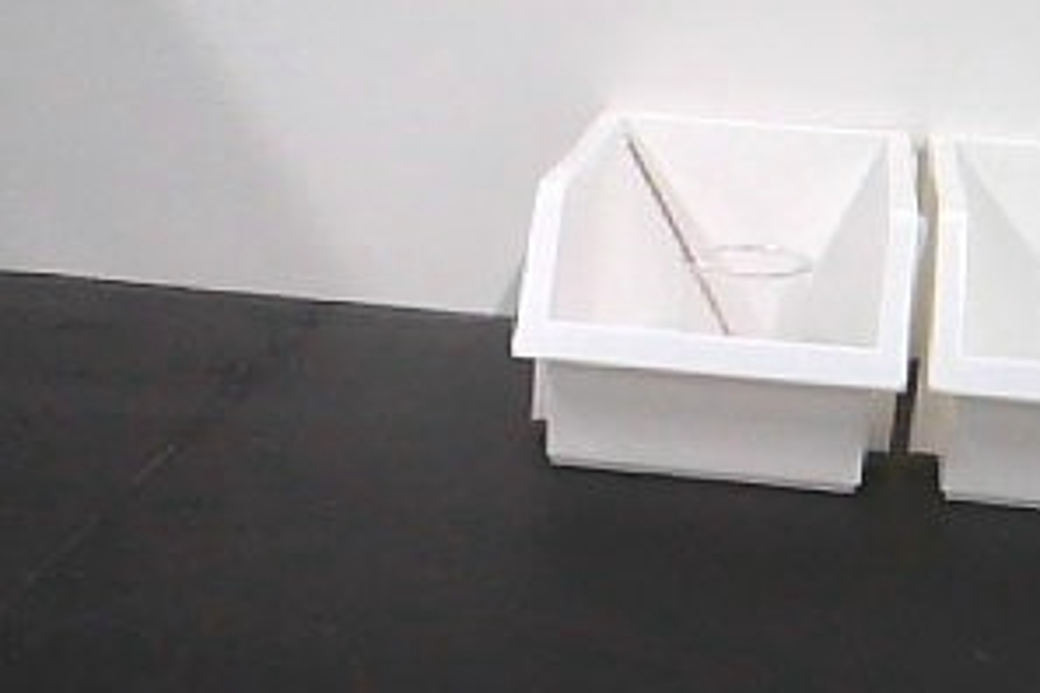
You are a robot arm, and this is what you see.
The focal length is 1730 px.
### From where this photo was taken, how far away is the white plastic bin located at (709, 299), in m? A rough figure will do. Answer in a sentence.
The white plastic bin located at (709, 299) is at a depth of 0.80 m.

